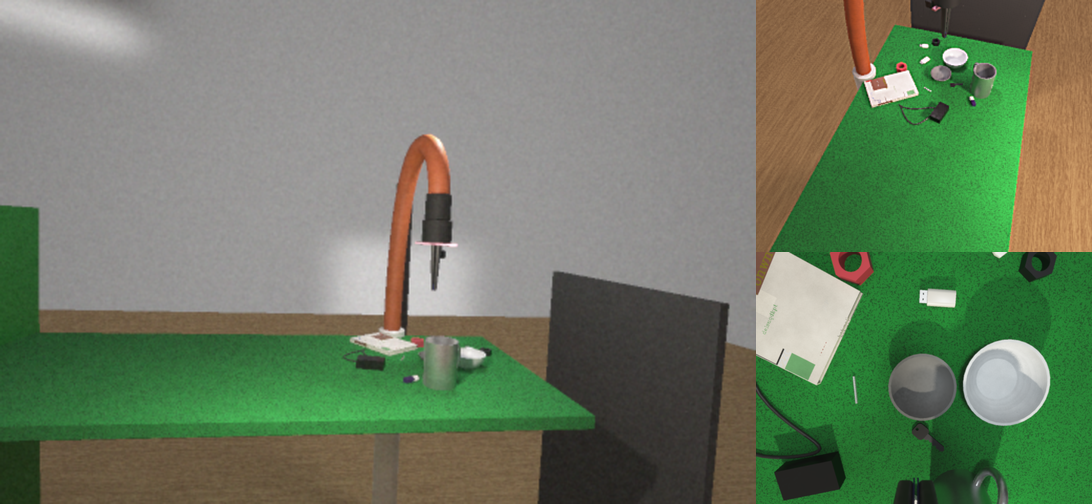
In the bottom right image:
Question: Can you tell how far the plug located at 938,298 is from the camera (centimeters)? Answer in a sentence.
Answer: The plug located at 938,298 lies at roughly 26.3 cm from the camera.

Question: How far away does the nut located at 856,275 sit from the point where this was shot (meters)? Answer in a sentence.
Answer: From the viewpoint of this photo, the nut located at 856,275 is 0.247 m away.

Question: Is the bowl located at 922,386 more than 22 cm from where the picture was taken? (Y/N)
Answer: Y.

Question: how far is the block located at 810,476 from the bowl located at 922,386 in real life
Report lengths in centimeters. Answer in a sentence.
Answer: From the bowl located at 922,386 to the block located at 810,476 it is 17.4 cm.

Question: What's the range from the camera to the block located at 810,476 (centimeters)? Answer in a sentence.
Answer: From the viewpoint of this photo, the block located at 810,476 is 27.8 cm away.

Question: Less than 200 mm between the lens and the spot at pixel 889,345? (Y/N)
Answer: N.

